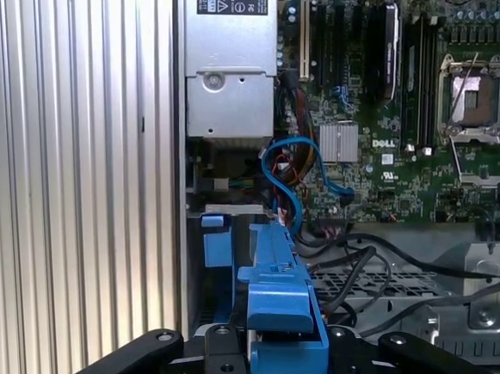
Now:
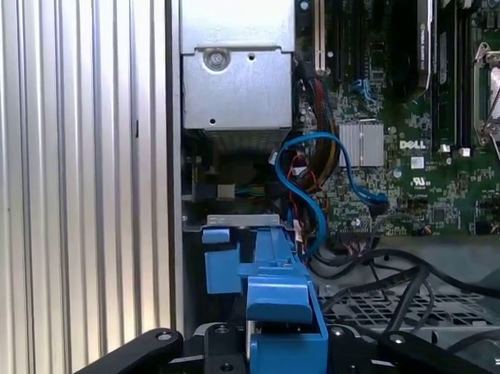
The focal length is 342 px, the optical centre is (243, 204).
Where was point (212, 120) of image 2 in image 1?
[210, 130]
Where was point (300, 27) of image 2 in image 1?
[288, 38]
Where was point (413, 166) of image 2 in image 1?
[383, 162]
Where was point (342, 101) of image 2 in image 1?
[324, 104]
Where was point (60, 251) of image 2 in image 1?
[76, 231]
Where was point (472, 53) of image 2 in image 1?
[438, 64]
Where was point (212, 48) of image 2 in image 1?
[210, 72]
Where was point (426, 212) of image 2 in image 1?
[393, 202]
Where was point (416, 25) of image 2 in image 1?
[384, 44]
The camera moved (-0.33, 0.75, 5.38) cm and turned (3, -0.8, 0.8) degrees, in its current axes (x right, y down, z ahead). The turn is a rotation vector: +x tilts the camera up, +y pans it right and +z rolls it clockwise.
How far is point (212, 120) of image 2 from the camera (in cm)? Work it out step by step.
Match in image 1: (210, 130)
Lens distortion: small
Corrected for the turn = (210, 130) rotated by (-3, 0.8, -0.8) degrees = (214, 149)
Parallax in y = 149 − 120 = 29 px
Pixels from centre = 149 − 204 = -55 px
Depth = (focal length × move down − pixels from centre × move ahead) ÷ parallax = (342 × 0.75 − (-55) × 5.38) ÷ 29 = (256.5 − (-295.9)) ÷ 29 = 552.4 ÷ 29 = 19.0 cm
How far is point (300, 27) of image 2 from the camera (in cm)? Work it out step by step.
Match in image 1: (288, 38)
Lens distortion: small
Corrected for the turn = (288, 38) rotated by (-3, 0.8, -0.8) degrees = (290, 59)
Parallax in y = 59 − 27 = 32 px
Pixels from centre = 59 − 204 = -145 px
Depth = (focal length × move down − pixels from centre × move ahead) ÷ parallax = (342 × 0.75 − (-145) × 5.38) ÷ 32 = (256.5 − (-780.1)) ÷ 32 = 1036.6 ÷ 32 = 32.4 cm
